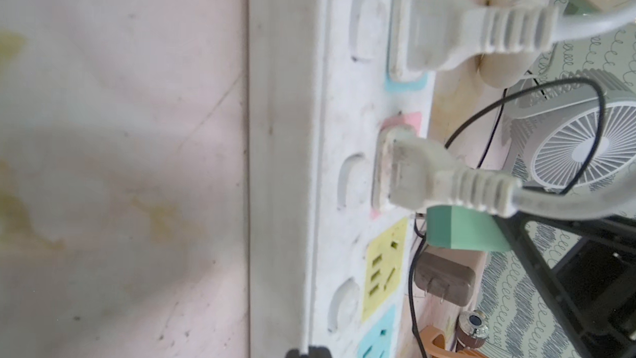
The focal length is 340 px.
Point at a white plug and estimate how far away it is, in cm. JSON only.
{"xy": [420, 178], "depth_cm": 10.2}
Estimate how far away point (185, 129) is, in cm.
8.7
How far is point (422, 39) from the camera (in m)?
0.098
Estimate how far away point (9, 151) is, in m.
0.062
